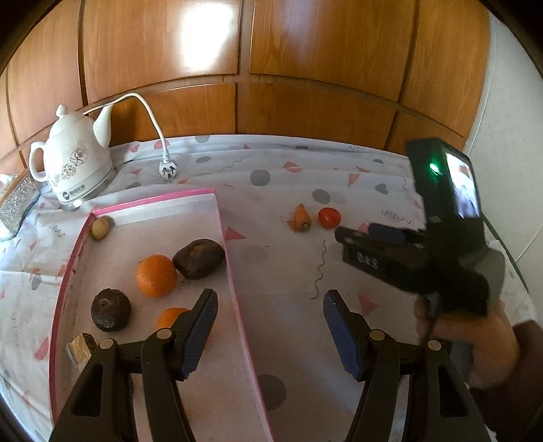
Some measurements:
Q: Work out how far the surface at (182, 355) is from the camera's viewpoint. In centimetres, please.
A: 6.4 centimetres
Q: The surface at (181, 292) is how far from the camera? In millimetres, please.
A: 181 millimetres
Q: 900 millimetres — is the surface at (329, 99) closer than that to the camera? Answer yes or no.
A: yes
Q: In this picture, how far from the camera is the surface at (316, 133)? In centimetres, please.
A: 43.2 centimetres
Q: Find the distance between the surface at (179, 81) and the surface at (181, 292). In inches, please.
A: 15.9 inches
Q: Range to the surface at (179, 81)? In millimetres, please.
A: 308 millimetres
